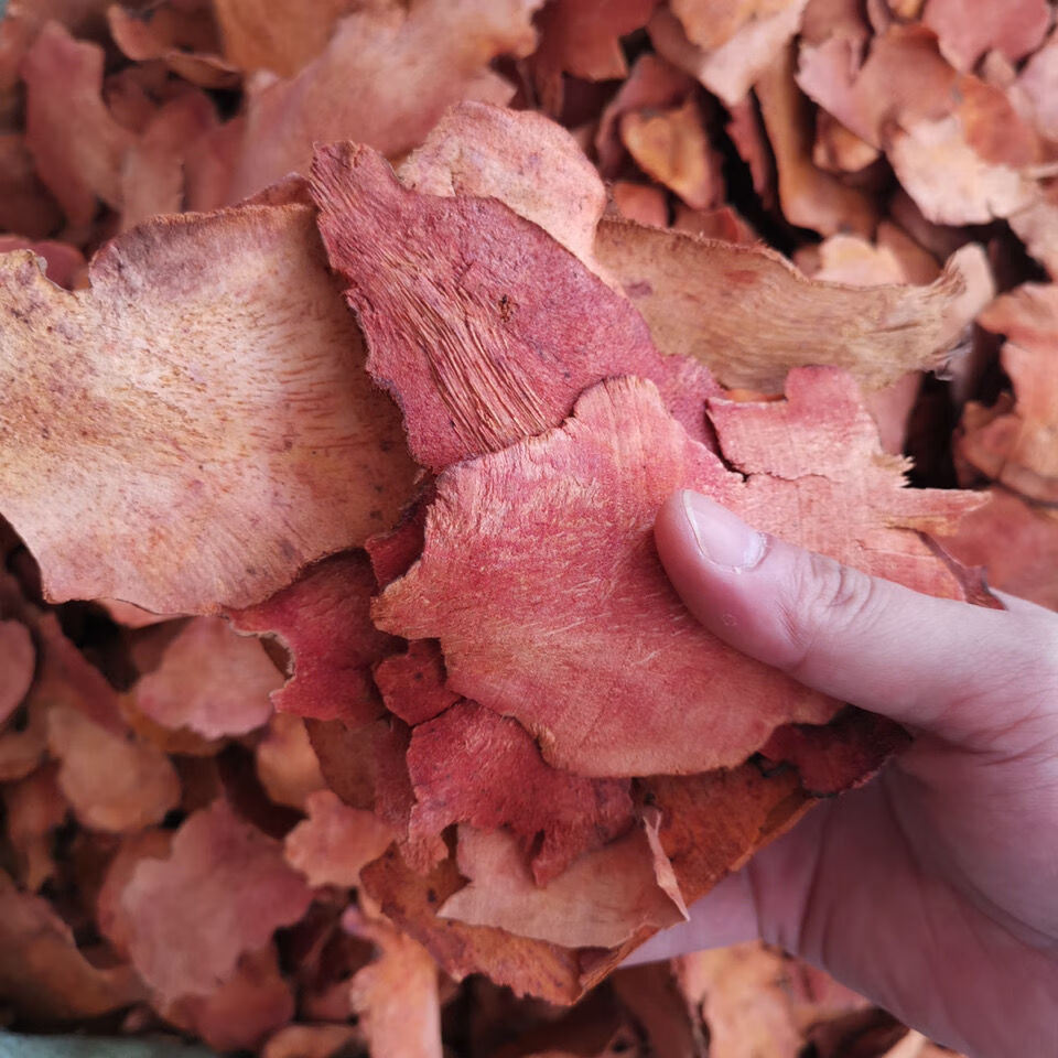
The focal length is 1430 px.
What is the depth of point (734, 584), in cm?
20.0
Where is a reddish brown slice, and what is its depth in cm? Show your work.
Location: (613, 585)
Edges: (392, 629), (974, 497)
Size in the image = sqrt((974 - 392)^2 + (629 - 497)^2) = 597 px
Real size ≈ 8.8 cm
Distance = focal length * real size / size in the image = 1430 * 8.8 / 597 = 21.1 cm
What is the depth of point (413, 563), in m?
0.196
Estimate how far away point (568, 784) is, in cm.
22.2
